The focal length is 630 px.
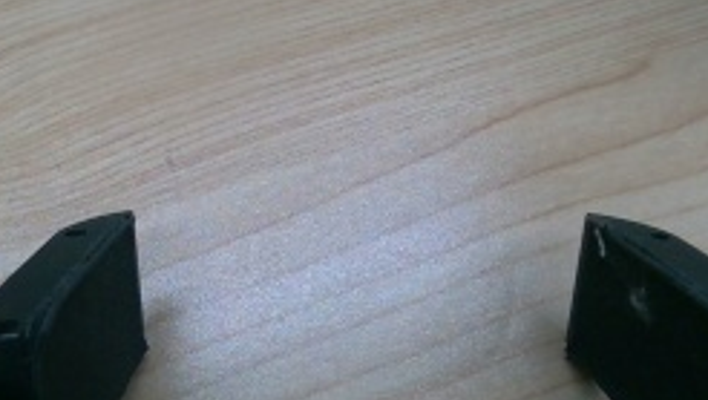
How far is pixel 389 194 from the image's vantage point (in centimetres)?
12.1

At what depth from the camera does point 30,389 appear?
0.06 meters

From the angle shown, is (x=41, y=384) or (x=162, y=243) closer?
(x=41, y=384)

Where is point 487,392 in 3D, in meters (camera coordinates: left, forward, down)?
(-0.021, 0.103, 0.031)

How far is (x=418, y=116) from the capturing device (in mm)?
131

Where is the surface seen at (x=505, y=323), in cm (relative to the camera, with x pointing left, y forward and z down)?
(-2.6, 11.0, 2.1)

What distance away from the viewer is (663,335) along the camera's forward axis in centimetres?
7.6

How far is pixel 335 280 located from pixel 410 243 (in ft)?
0.05

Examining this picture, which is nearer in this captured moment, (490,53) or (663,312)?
(663,312)

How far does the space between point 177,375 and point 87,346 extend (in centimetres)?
3.1

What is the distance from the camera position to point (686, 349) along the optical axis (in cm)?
7.3

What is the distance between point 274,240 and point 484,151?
4.6 cm

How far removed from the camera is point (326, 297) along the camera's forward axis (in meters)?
0.11

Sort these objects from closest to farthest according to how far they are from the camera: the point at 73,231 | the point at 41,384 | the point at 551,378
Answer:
the point at 41,384, the point at 73,231, the point at 551,378

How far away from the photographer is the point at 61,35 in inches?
5.28

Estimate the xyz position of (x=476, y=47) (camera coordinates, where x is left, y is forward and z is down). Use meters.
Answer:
(-0.027, 0.142, -0.034)

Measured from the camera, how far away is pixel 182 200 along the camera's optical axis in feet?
0.38

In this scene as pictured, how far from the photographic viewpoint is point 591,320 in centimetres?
9.0

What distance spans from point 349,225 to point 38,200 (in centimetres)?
5.9

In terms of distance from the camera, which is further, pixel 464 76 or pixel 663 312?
pixel 464 76

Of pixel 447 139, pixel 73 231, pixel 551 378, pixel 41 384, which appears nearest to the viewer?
pixel 41 384

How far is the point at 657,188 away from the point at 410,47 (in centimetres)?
5.8
